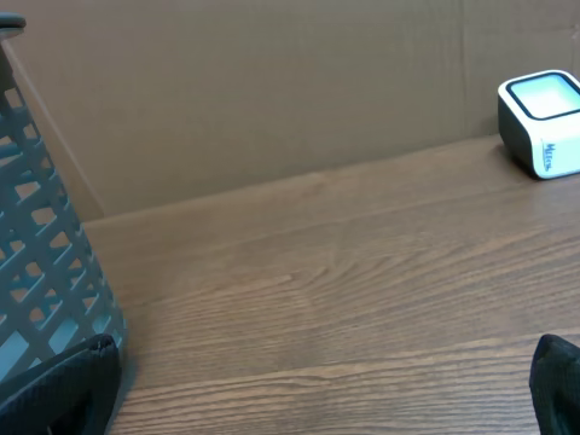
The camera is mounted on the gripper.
quick q: the surface at x=329, y=50 farther from cam than the surface at x=272, y=352?
A. No
B. Yes
B. Yes
Please report the distance between the lens and the surface at x=504, y=164.
A. 80.2 cm
B. 134.2 cm
C. 47.9 cm
C. 47.9 cm
Between the surface at x=338, y=132 and the surface at x=512, y=94, which is at greater depth?
A. the surface at x=512, y=94
B. the surface at x=338, y=132
B. the surface at x=338, y=132
